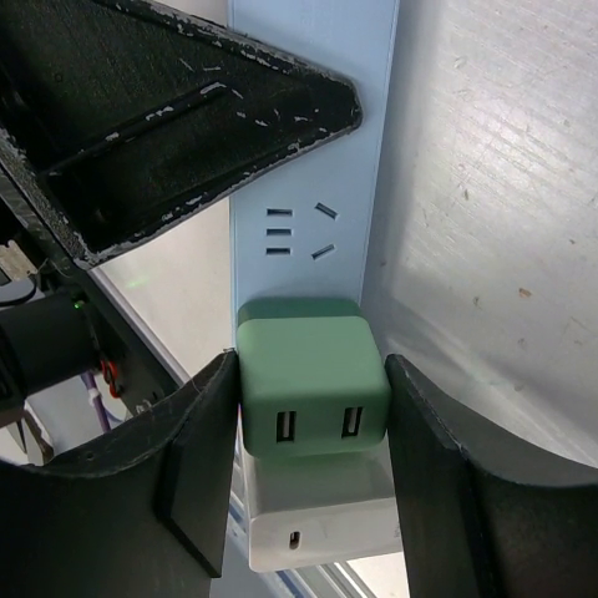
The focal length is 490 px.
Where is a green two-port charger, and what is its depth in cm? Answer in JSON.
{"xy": [315, 385], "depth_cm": 12.9}
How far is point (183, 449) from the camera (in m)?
0.085
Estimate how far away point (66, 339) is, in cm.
34.0
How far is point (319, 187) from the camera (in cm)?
14.6
